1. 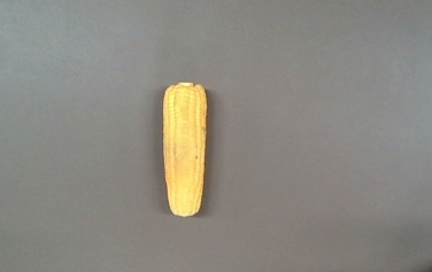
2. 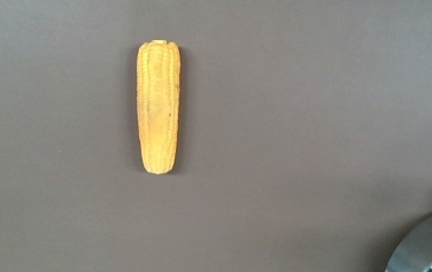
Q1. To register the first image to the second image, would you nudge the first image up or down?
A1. up

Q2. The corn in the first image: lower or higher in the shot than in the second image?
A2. lower

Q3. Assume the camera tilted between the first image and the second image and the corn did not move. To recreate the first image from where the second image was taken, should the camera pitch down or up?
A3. up

